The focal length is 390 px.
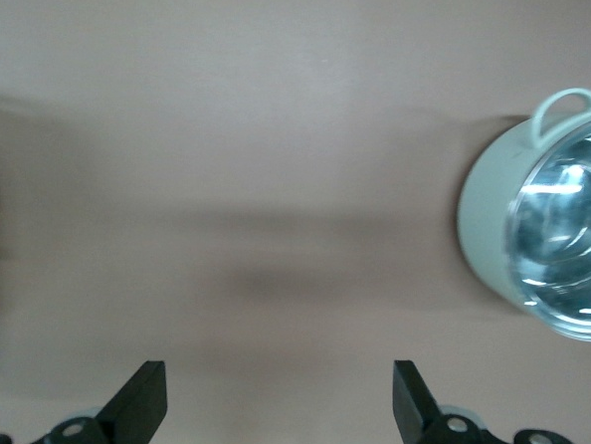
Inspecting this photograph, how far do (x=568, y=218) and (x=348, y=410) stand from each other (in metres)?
0.400

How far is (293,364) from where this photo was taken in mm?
550

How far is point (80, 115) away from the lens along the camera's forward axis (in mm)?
477

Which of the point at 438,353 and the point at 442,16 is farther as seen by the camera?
the point at 438,353

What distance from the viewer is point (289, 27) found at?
45.9 centimetres

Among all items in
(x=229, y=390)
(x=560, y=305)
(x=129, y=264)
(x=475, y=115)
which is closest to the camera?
(x=560, y=305)

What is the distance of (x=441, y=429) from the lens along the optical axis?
0.335ft

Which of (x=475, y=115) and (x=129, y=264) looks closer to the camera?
(x=475, y=115)

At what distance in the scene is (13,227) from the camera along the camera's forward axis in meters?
0.505

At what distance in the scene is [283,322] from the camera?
536 mm

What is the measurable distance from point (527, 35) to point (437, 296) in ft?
1.148

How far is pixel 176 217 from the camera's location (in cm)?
50.4

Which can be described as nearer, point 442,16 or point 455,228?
point 442,16

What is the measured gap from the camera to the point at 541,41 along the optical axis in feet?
1.521

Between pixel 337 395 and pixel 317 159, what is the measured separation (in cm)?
34.2

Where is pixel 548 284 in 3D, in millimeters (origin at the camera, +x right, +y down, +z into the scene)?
(322, 79, 479)

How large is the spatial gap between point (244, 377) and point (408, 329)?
24.4 cm

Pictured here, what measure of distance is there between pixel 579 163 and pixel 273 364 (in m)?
0.475

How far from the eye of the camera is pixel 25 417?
563 mm

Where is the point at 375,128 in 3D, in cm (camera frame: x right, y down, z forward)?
(10.1, -11.7, 48.4)

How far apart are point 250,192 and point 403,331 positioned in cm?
28.8

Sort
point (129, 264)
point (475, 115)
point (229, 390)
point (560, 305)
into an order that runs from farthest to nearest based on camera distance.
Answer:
point (229, 390) → point (129, 264) → point (475, 115) → point (560, 305)

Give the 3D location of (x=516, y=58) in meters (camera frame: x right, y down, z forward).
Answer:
(0.274, -0.203, 0.467)
